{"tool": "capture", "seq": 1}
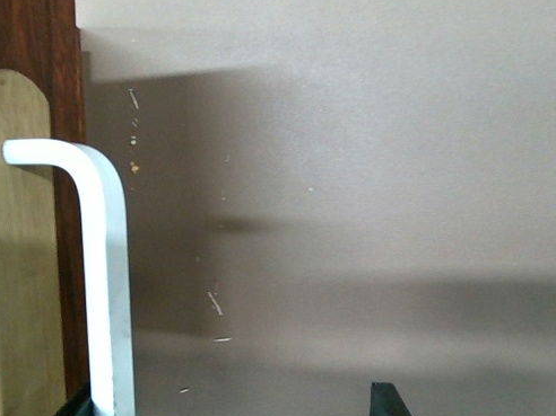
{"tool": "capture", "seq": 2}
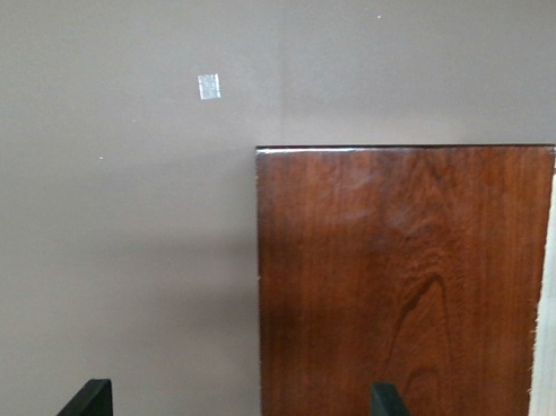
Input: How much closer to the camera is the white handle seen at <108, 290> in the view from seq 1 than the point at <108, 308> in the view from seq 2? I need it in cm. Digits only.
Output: 46.8
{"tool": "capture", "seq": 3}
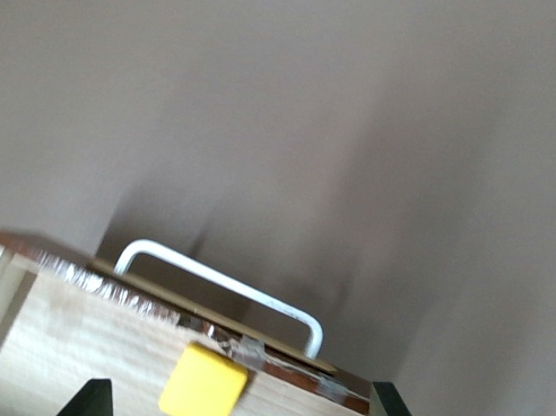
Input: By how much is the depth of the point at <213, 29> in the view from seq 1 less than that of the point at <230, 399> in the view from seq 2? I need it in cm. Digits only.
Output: 35.0
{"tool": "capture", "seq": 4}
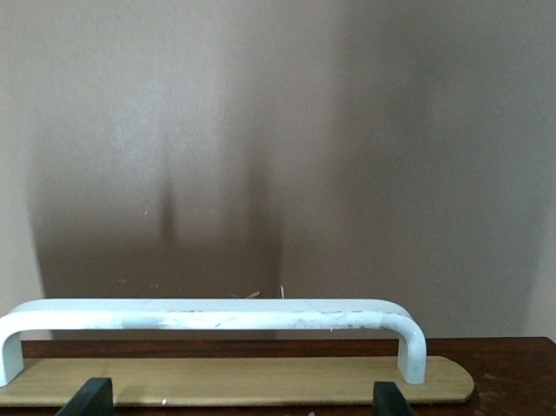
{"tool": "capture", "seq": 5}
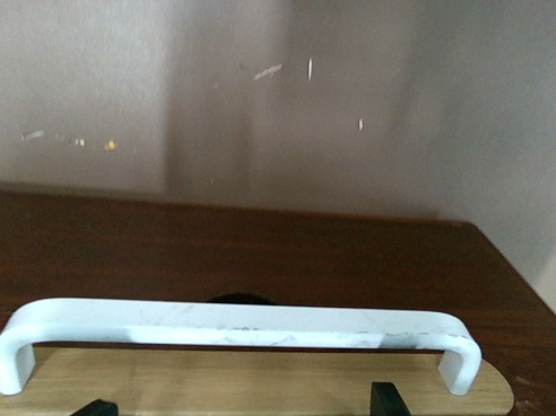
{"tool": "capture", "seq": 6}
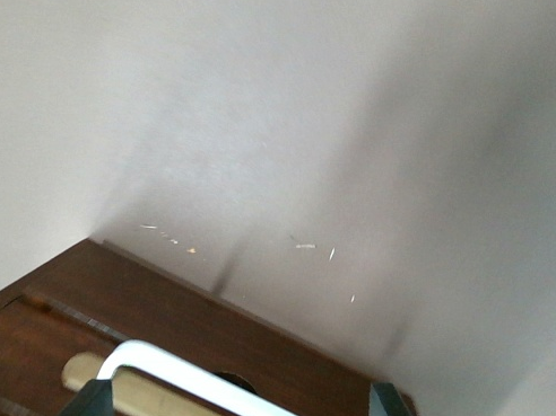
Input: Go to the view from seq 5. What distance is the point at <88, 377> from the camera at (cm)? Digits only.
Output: 15.3
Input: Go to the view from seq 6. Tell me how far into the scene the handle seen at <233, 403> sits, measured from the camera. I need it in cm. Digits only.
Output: 24.8
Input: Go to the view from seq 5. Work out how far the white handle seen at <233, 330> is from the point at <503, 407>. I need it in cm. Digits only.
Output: 11.5
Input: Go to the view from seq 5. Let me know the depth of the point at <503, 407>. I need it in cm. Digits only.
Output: 16.9
